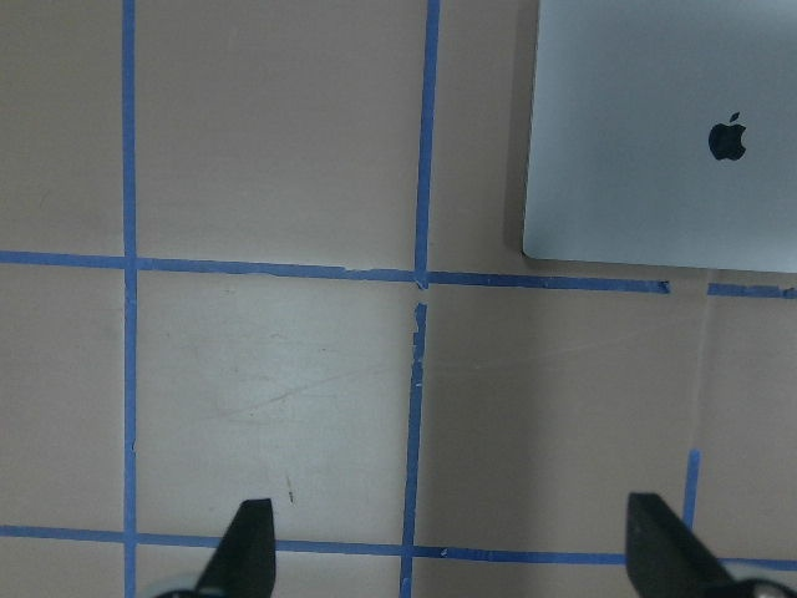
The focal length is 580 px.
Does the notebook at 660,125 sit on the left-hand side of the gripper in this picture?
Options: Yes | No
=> No
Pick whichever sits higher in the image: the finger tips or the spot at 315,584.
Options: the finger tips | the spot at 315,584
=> the finger tips
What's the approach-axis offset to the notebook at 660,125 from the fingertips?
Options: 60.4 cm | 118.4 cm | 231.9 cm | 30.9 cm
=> 30.9 cm
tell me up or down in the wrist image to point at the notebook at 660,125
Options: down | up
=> up
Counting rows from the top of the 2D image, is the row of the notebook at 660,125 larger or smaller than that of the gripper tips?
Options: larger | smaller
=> smaller
